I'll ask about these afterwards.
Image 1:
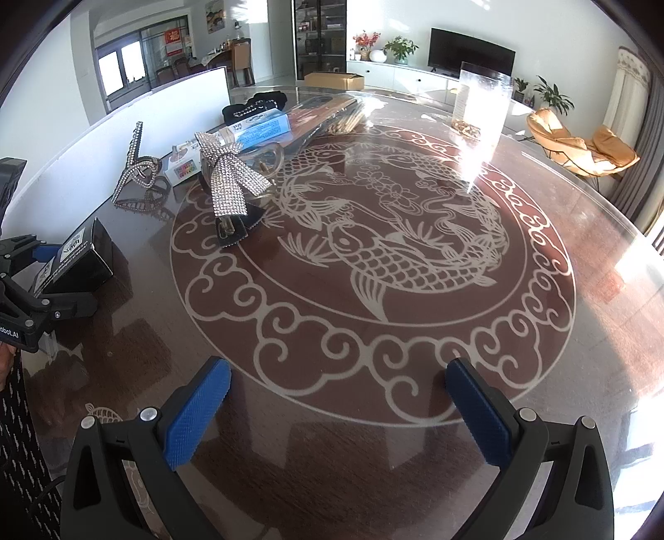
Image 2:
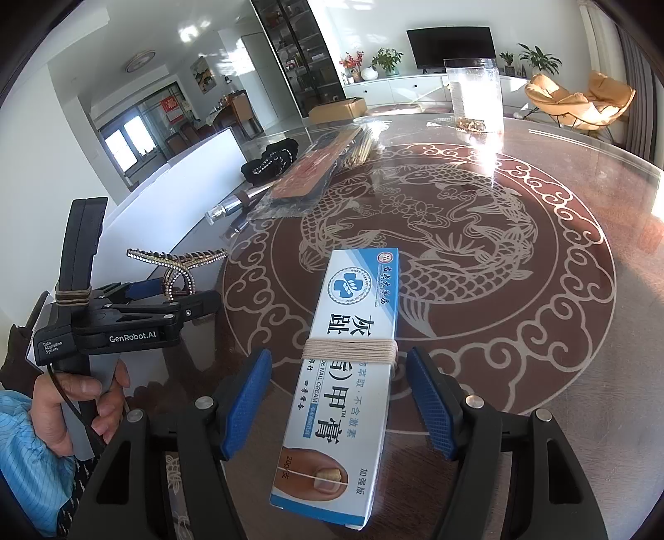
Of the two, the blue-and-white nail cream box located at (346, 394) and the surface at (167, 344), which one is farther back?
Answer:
surface at (167, 344)
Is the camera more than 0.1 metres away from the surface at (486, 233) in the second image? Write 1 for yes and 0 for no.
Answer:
1
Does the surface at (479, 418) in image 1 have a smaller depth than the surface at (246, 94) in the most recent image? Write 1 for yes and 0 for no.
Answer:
1
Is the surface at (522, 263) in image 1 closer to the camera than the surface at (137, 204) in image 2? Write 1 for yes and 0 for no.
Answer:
1
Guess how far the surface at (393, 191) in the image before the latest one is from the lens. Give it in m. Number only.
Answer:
0.200
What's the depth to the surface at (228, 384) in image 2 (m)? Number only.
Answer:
0.083
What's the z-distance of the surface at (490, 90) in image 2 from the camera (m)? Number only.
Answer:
0.234
